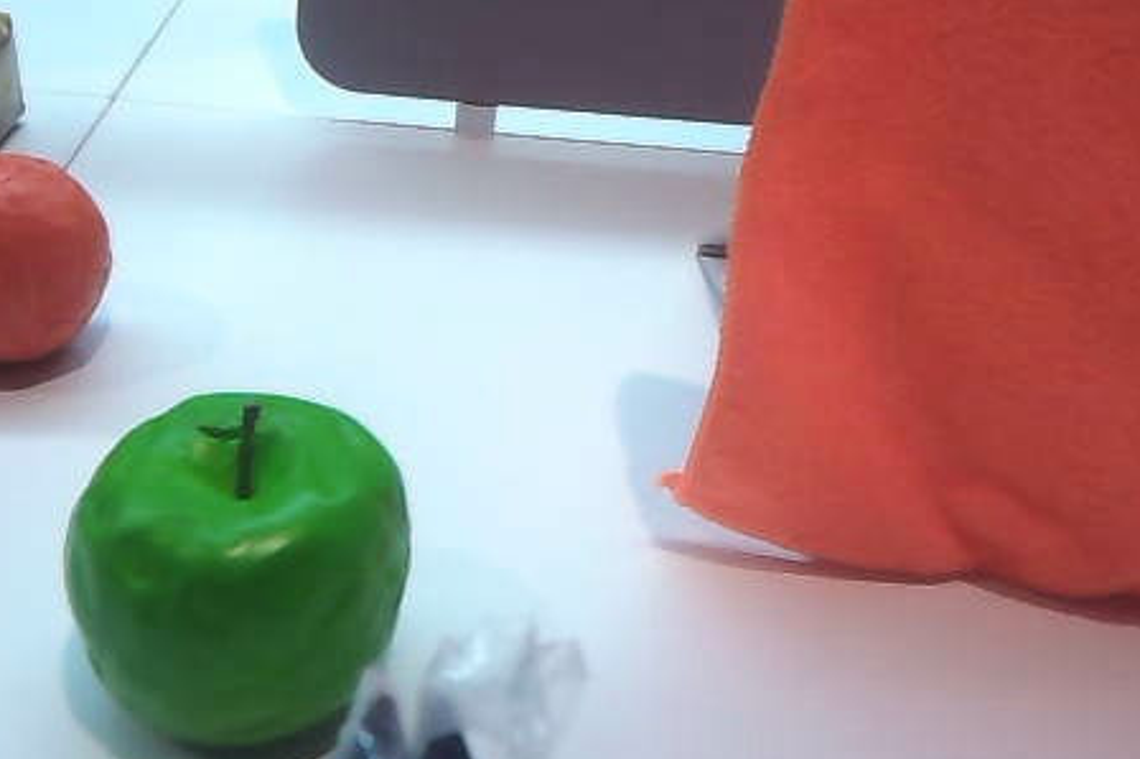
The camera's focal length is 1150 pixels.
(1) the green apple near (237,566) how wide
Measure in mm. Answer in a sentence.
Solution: The green apple near (237,566) is roughly 76 millimetres across.
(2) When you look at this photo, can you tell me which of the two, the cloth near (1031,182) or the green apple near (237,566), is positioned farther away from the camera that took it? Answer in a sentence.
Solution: Between the cloth near (1031,182) and the green apple near (237,566), the more distant from the lens is the cloth.
